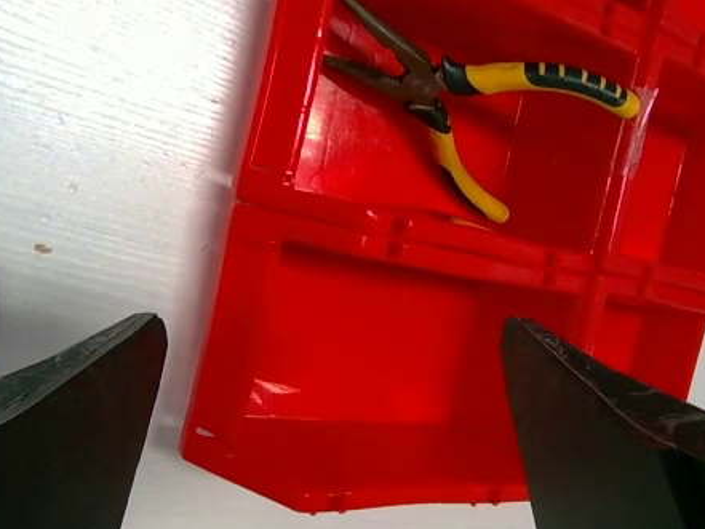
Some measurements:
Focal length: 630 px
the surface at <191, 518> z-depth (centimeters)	32.2
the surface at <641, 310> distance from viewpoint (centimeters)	44.1
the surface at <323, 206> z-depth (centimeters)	25.9
